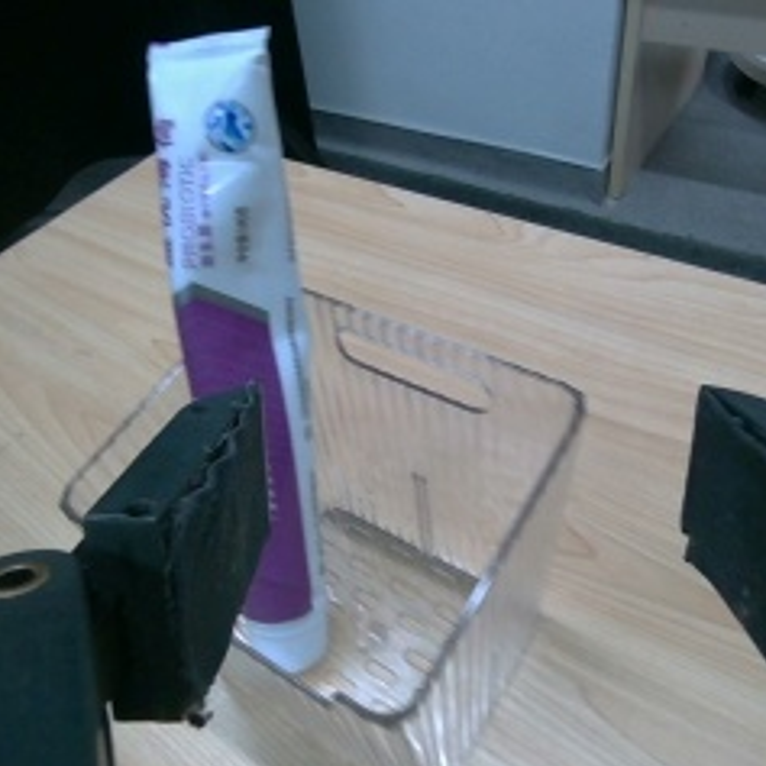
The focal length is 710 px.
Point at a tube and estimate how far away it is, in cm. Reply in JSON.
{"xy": [234, 340], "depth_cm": 19.7}
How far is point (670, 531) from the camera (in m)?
0.276
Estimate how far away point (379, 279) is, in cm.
40.0
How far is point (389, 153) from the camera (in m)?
1.651
